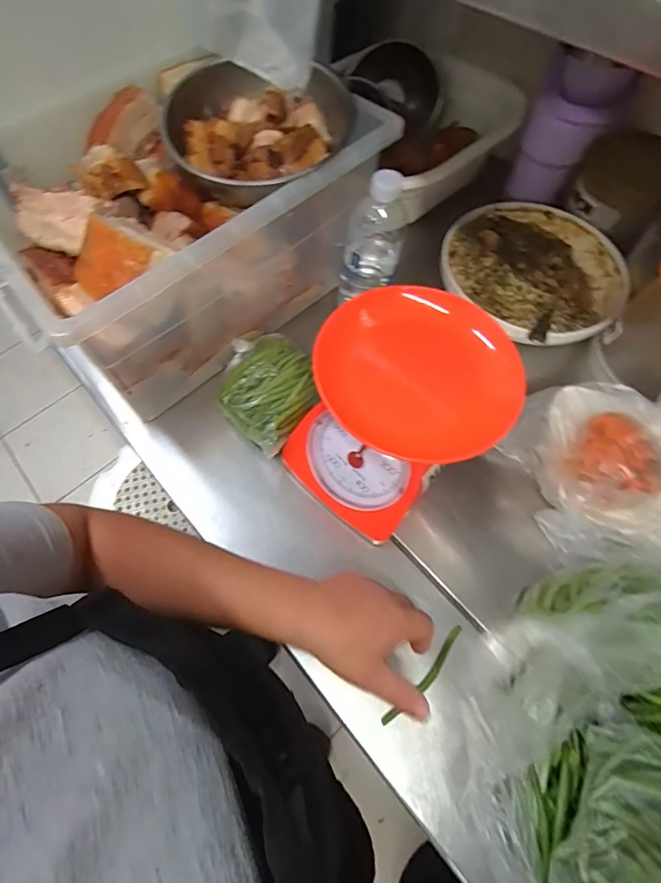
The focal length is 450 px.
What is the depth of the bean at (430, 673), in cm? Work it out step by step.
Endpoints: (461, 628), (383, 726)
Real size ≈ 10.9 cm
Size in pixels = sqrt((461 - 383)^2 + (726 - 628)^2) = 125 px
Distance = focal length * real size / size in pixels = 450 * 10.9 / 125 = 39.2 cm
